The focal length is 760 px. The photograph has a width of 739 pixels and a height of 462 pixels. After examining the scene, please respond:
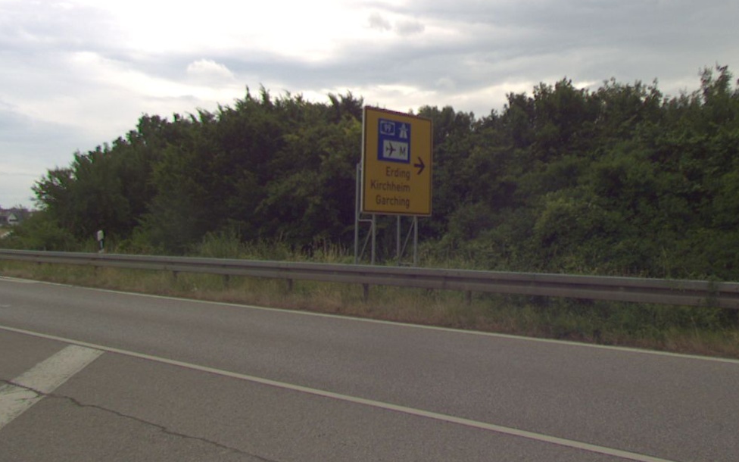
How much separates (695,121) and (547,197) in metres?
6.66

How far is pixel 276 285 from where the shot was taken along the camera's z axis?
1432cm

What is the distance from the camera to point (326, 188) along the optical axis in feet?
85.0

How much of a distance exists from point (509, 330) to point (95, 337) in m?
5.47

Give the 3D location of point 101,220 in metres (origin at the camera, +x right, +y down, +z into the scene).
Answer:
(-12.96, -0.52, 37.14)

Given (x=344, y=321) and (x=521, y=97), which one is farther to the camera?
(x=521, y=97)

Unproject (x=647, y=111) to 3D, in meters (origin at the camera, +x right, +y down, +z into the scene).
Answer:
(8.89, -3.72, 23.75)

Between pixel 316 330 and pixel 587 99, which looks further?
pixel 587 99

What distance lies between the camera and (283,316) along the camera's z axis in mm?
12226

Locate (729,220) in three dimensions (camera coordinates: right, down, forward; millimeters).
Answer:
(8701, -239, 17903)

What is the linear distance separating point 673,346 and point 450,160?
18425 millimetres

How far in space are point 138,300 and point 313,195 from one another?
35.3 feet

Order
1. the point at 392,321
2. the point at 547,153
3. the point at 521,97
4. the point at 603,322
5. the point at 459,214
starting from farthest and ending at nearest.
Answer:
1. the point at 521,97
2. the point at 547,153
3. the point at 459,214
4. the point at 392,321
5. the point at 603,322

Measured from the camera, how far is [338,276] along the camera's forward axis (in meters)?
13.3

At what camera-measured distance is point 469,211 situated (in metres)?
21.7

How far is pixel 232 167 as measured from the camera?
28.9m

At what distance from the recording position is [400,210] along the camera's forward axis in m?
14.9

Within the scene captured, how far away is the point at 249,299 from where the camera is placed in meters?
14.0

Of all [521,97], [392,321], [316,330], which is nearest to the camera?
[316,330]

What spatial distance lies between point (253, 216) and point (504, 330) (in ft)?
58.4

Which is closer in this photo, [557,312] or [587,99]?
[557,312]

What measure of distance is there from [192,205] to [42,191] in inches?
513

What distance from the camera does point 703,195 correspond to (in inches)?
764
